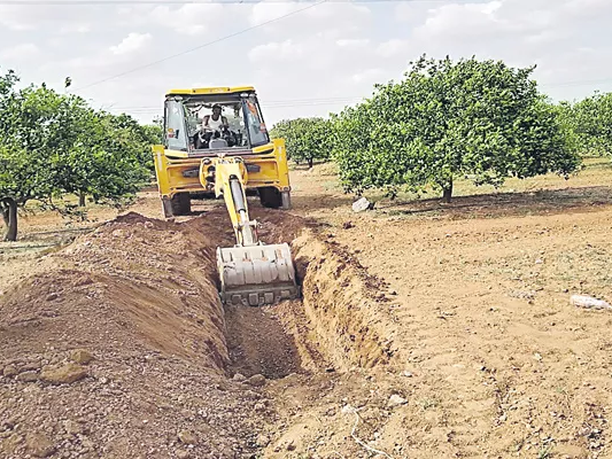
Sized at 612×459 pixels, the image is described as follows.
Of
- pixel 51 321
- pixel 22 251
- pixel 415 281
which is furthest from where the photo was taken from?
pixel 22 251

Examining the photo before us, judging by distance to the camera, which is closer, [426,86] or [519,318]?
[519,318]

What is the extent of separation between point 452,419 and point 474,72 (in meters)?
10.0

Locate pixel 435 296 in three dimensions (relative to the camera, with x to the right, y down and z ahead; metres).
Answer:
(1.36, 0.70, 6.90)

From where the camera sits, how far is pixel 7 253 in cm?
1127

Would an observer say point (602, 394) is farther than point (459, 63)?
No

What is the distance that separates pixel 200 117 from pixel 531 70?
21.7 ft

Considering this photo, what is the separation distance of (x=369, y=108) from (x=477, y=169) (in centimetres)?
420

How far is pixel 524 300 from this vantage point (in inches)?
256

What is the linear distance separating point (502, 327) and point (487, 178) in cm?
689

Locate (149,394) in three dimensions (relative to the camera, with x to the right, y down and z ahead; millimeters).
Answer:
(-1057, 1117, 4550)

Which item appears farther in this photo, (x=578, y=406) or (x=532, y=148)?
(x=532, y=148)

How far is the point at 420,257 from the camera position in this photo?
29.1 ft

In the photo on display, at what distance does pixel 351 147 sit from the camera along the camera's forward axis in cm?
1539

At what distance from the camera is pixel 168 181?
1246cm

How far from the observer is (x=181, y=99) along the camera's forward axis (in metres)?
12.8

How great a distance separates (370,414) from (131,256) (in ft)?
17.3

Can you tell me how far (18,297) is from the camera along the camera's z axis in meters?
6.28

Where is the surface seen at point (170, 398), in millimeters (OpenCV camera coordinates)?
(-923, 1155, 4573)

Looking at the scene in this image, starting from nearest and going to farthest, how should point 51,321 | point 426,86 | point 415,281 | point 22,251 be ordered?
1. point 51,321
2. point 415,281
3. point 22,251
4. point 426,86

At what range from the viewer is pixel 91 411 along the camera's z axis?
409 cm

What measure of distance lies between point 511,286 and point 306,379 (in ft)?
9.30

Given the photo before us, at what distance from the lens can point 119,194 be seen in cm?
1314
